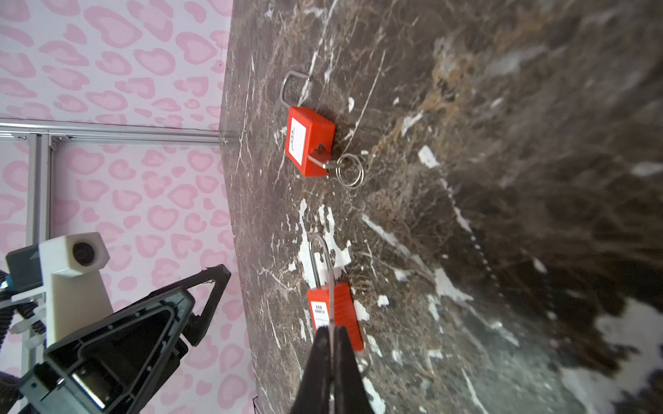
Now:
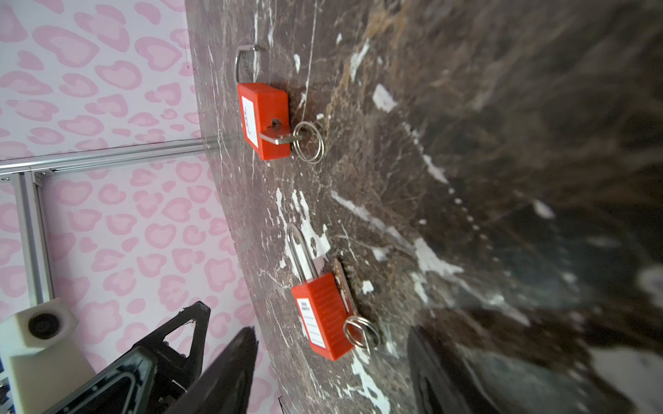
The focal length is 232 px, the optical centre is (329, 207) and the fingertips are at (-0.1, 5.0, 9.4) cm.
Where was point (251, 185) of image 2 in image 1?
[272, 189]
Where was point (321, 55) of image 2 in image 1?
[376, 107]
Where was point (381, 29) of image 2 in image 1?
[435, 108]
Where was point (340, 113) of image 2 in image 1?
[385, 156]
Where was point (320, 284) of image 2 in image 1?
[338, 291]
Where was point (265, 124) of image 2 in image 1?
[313, 147]
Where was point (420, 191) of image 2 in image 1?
[447, 233]
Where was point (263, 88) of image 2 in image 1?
[315, 117]
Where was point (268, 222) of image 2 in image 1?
[283, 226]
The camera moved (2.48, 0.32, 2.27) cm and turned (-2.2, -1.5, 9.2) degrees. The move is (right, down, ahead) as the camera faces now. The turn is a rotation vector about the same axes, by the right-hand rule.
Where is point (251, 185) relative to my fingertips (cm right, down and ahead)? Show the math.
Match in image 1: (272, 189)
Lens distortion: small
With the camera's turn undone = (272, 189) rotated by (2.2, 1.5, -9.2) degrees = (275, 189)
Parallax in x = 275 - 251 = 24 px
Pixels from centre = 275 - 329 = -54 px
Depth = (focal length · move right - pixels from centre · move ahead) / parallax = (232 · 2.48 - (-54) · 2.27) / 24 = (575.36 - (-122.58)) / 24 = 697.94 / 24 = 29.1 cm
Right of the camera ≈ -9.8 cm
Down from the camera ≈ -2.6 cm
From the fingertips = (right, down, depth) - fingertips = (-9.8, -2.6, 29.1) - (-0.1, 5.0, 9.4) = (-9.7, -7.6, 19.7) cm
If I closed now, would that point be between the fingertips? no
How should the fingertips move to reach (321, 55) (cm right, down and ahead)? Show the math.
Match in image 1: (376, 107)
Lens distortion: small
With the camera's turn undone = (376, 107) rotated by (2.2, 1.5, -9.2) degrees = (366, 89)
Parallax in x = 366 - 321 = 45 px
Pixels from centre = 366 - 329 = 37 px
Depth = (focal length · move right - pixels from centre · move ahead) / parallax = (232 · 2.48 - 37 · 2.27) / 45 = (575.36 - 83.99) / 45 = 491.37 / 45 = 10.9 cm
Right of the camera ≈ -0.4 cm
Down from the camera ≈ -6.7 cm
From the fingertips = (right, down, depth) - fingertips = (-0.4, -6.7, 10.9) - (-0.1, 5.0, 9.4) = (-0.3, -11.7, 1.5) cm
If I closed now, would that point be between the fingertips? no
